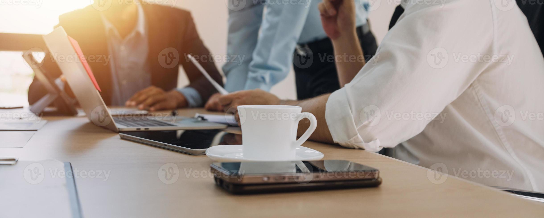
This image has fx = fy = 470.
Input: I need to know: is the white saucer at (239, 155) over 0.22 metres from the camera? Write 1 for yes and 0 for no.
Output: 1
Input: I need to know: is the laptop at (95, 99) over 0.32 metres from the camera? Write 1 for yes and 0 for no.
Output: 1
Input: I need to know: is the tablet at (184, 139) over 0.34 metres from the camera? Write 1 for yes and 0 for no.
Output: 1
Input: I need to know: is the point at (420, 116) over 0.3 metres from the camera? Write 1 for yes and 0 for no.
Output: 1
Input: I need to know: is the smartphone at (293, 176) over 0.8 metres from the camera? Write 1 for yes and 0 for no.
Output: 0
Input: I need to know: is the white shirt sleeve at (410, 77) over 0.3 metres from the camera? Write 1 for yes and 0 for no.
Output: 1
